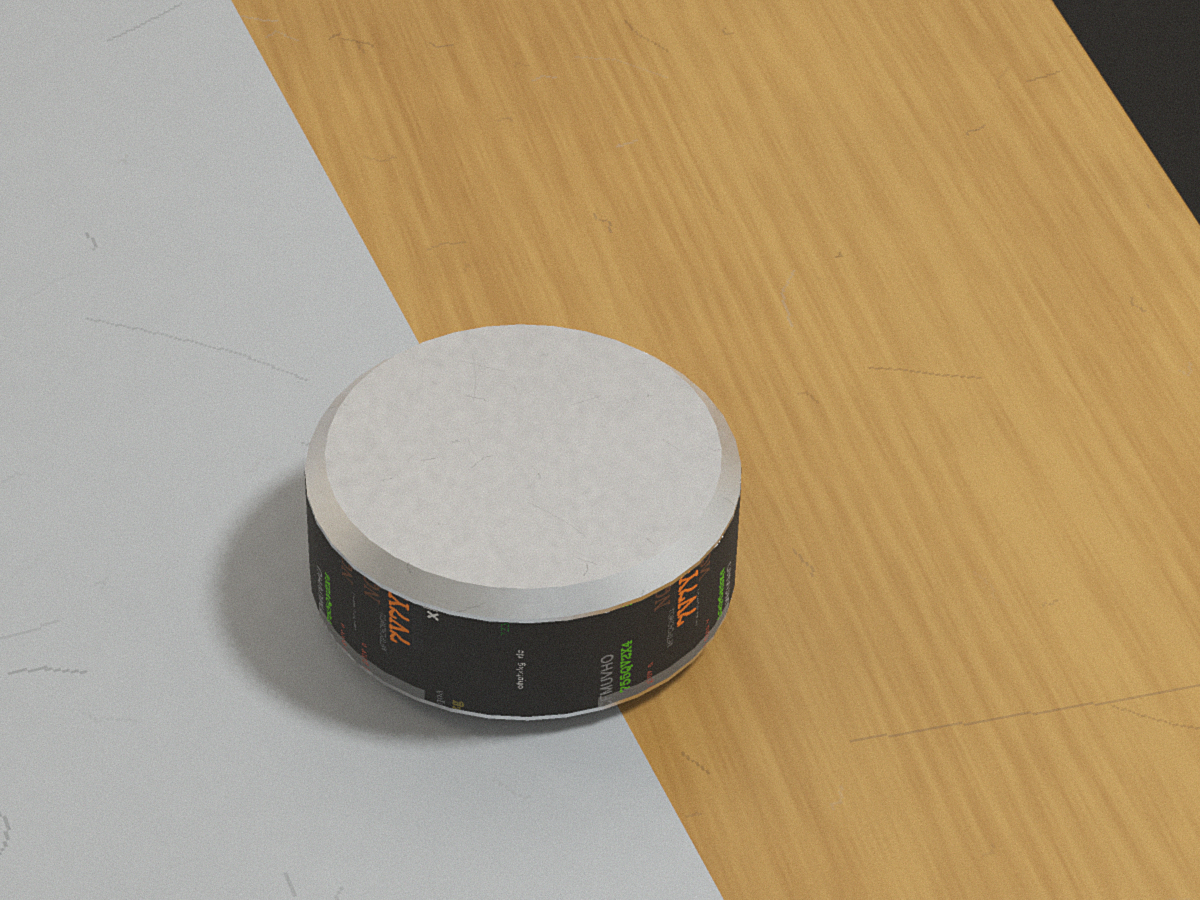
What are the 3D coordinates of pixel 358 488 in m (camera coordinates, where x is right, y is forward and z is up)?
(-0.046, 0.643, -0.007)

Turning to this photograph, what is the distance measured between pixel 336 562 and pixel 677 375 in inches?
3.19

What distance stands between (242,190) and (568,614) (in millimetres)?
188

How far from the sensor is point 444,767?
636 mm

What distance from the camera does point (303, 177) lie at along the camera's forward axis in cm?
77.3

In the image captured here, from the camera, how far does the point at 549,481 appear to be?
0.645m

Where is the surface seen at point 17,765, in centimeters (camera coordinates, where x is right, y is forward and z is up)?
(-11.0, 63.5, -6.0)

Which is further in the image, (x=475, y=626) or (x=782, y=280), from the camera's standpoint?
(x=782, y=280)

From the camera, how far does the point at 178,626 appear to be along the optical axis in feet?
2.176

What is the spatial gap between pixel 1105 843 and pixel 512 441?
0.449ft

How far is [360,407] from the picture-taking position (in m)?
0.660

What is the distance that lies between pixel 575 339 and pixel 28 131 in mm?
175

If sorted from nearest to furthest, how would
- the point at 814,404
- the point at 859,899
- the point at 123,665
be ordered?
the point at 859,899, the point at 123,665, the point at 814,404

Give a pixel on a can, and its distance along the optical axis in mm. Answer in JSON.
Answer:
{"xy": [522, 521], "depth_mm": 637}

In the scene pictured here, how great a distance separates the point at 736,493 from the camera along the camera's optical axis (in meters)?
0.649

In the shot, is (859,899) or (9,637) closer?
(859,899)

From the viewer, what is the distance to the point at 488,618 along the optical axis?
24.53 inches

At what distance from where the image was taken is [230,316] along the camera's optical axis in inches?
28.95
